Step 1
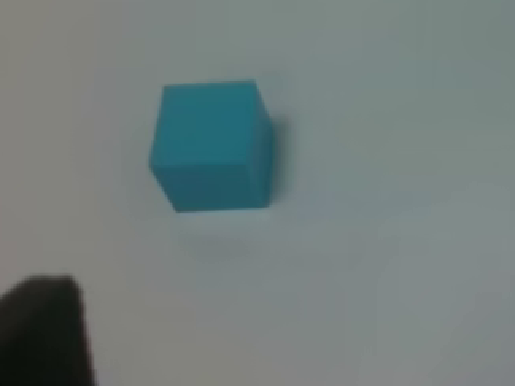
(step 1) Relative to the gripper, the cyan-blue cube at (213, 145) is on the left.
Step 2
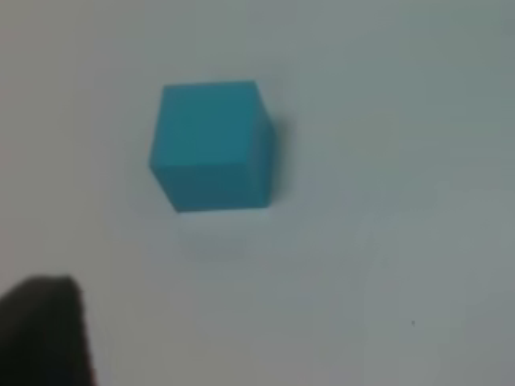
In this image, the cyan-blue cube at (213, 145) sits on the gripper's left.
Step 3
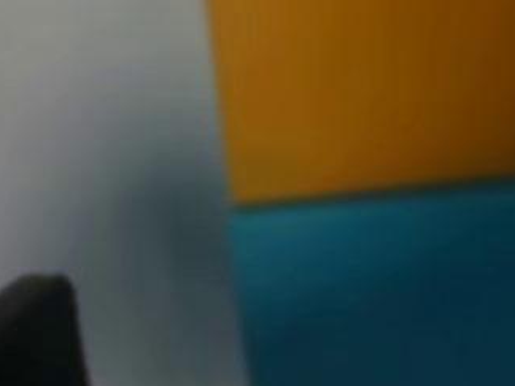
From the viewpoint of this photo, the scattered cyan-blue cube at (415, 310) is 12.1 centimetres away.
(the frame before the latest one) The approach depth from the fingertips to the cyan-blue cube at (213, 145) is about 25.3 centimetres.
